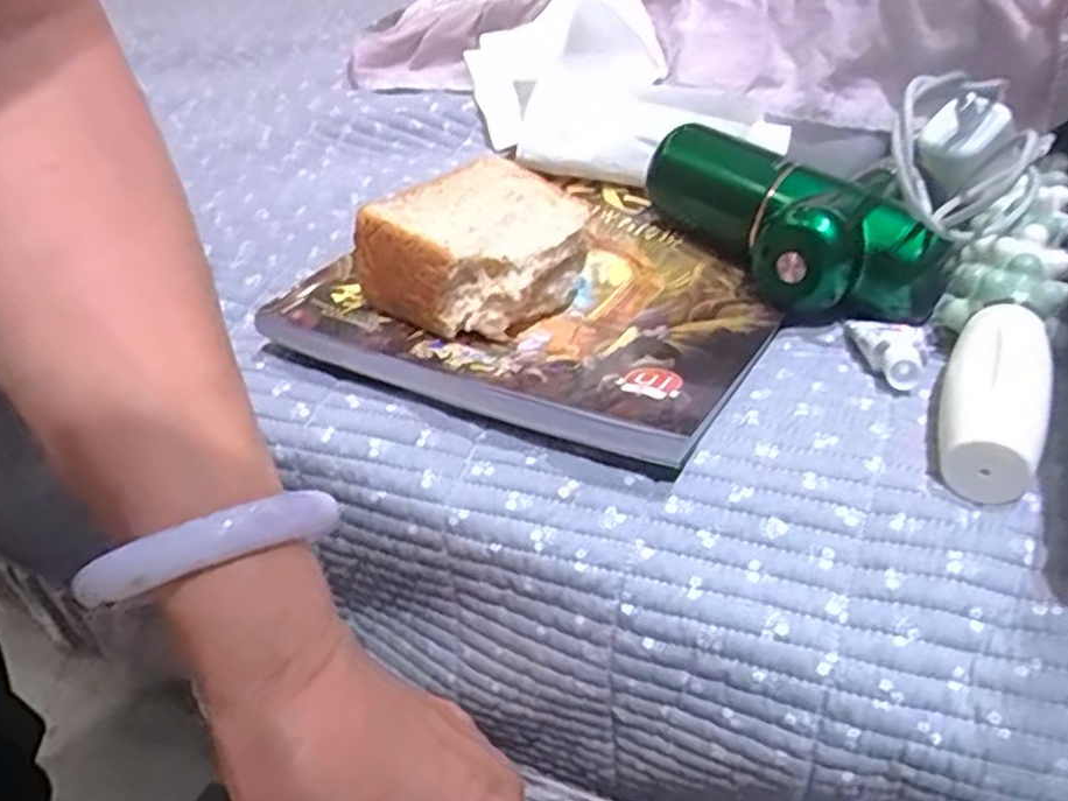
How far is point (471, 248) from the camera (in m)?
0.287
